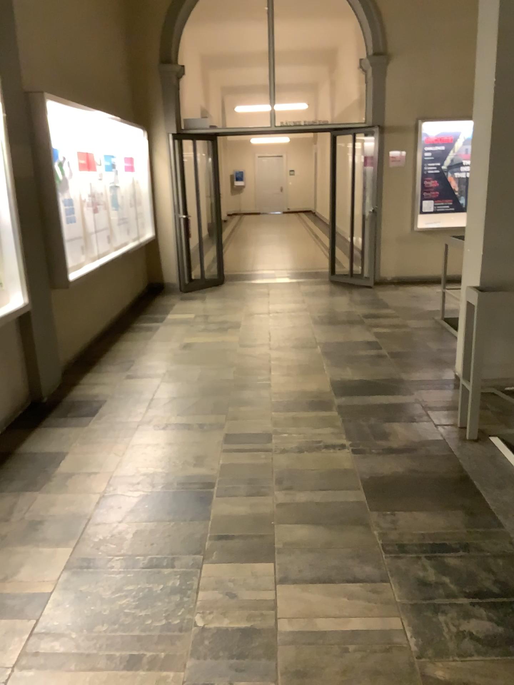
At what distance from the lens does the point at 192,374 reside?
471cm

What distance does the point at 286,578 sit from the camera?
7.60 ft

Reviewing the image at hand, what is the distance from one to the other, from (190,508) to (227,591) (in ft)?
2.07

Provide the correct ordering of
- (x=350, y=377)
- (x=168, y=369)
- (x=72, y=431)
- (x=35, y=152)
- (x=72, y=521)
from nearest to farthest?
(x=72, y=521) → (x=72, y=431) → (x=35, y=152) → (x=350, y=377) → (x=168, y=369)

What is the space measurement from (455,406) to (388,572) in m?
1.60

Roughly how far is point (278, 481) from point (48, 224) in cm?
260

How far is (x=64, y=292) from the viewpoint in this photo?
15.2ft

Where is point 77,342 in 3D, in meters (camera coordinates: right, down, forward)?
(-1.54, 0.07, 4.98)

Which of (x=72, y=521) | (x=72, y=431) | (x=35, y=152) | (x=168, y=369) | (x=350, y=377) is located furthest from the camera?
(x=168, y=369)

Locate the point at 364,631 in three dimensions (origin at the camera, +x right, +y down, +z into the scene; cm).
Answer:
(38, 105, 204)

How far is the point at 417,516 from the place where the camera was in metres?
2.70

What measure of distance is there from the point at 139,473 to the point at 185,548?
757mm

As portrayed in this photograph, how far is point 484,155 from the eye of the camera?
390 centimetres

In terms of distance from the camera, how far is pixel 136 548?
99.6 inches

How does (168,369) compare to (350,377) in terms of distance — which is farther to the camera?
(168,369)

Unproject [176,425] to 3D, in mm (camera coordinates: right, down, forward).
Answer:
(-521, 595, 3783)

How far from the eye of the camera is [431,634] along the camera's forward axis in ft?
6.63

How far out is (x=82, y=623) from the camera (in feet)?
6.93

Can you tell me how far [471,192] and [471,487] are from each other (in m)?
2.19

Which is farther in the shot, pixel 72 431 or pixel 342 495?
pixel 72 431

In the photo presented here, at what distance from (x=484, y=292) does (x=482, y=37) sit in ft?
5.43

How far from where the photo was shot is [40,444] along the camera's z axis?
357 centimetres

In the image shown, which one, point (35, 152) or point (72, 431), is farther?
point (35, 152)
